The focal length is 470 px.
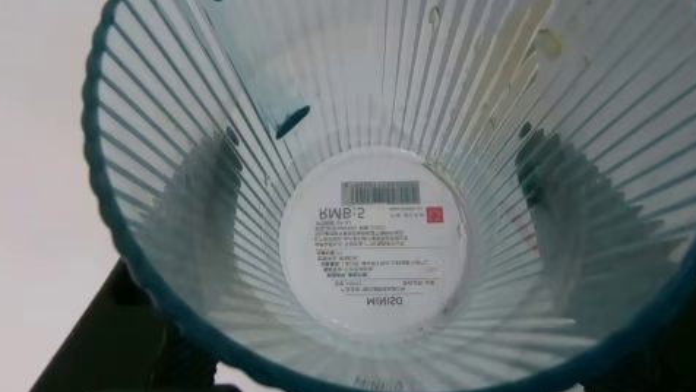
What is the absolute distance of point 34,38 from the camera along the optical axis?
237 mm

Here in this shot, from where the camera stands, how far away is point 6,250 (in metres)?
0.258

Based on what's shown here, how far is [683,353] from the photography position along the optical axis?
7.1cm

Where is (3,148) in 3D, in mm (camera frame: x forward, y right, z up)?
(245, -183, 25)

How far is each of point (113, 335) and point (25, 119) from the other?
0.225 metres

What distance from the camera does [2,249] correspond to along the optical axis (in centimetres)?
25.7

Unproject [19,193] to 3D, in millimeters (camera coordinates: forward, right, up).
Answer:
(251, -178, 1)

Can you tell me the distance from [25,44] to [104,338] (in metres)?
0.231

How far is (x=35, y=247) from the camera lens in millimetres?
259

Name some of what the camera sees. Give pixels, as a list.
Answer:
- ribbed cup (408, 155)

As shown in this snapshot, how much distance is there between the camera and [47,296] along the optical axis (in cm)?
26.5

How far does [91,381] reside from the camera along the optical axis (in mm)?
68

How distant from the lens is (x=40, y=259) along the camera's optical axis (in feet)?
0.855
